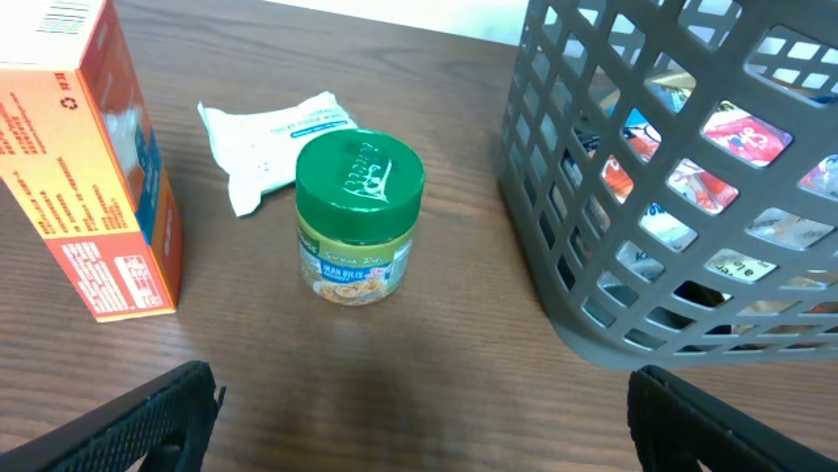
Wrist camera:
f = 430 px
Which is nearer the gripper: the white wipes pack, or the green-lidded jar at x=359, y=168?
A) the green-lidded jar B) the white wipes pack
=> A
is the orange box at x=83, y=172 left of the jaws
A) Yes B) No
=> A
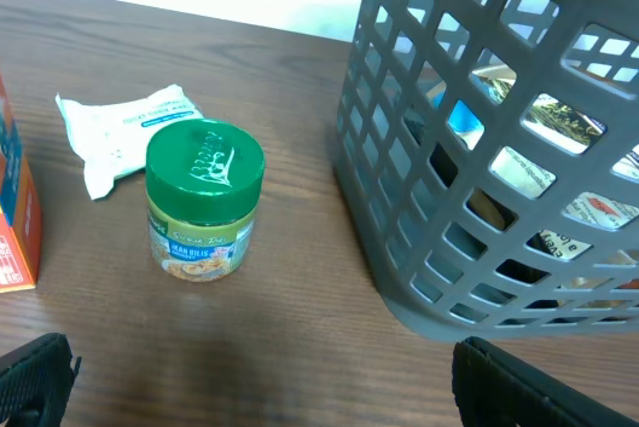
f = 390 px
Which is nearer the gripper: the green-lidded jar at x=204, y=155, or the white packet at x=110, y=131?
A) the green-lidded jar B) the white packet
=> A
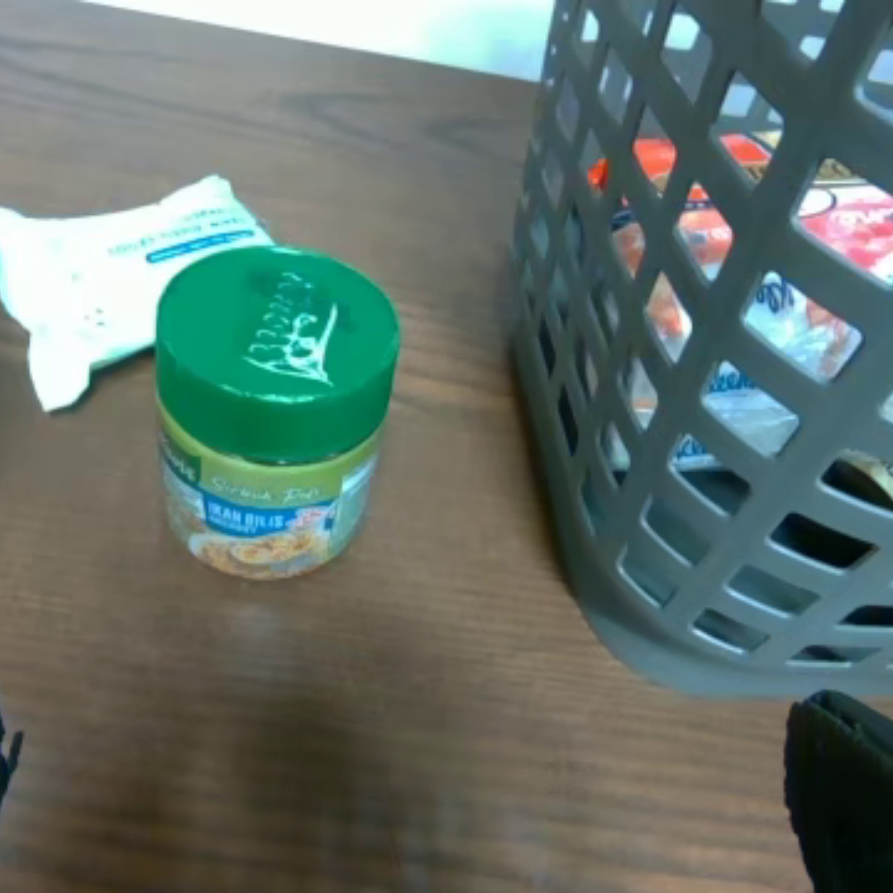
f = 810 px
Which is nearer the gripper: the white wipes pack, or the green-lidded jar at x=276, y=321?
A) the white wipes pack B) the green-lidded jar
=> B
